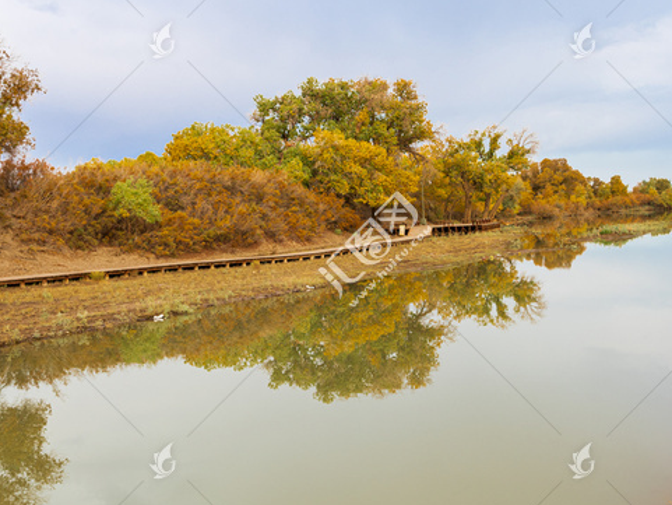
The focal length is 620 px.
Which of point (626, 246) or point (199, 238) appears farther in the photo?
point (626, 246)

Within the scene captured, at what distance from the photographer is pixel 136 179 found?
27.2 meters

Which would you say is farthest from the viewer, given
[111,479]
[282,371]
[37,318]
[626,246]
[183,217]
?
[626,246]

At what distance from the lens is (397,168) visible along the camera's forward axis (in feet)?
138

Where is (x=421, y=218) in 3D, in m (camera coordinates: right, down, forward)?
(7.02, -2.72, 50.01)

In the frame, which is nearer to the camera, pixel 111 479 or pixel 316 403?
pixel 111 479

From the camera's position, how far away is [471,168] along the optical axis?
47.6 meters

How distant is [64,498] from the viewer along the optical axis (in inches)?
271

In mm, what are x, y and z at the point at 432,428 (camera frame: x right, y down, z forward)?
(1317, 2373, 8314)

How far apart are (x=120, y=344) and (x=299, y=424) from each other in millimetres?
6353

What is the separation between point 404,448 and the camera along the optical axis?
7666 millimetres

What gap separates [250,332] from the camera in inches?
581

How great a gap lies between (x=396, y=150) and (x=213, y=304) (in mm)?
31448

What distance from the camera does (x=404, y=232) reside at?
41870mm

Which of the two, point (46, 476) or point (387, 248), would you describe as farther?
point (387, 248)

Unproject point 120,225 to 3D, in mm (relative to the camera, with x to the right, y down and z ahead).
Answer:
(-9058, -1131, 26989)

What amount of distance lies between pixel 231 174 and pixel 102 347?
19.6 metres

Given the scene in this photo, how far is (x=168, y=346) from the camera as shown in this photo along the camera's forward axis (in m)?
13.5

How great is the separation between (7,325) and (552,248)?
2799cm

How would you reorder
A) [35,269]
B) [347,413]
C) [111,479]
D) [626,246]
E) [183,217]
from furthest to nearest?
[626,246]
[183,217]
[35,269]
[347,413]
[111,479]

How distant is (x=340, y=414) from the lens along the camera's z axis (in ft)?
30.2

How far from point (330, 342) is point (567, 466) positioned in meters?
7.43

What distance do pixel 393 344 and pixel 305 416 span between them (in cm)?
458
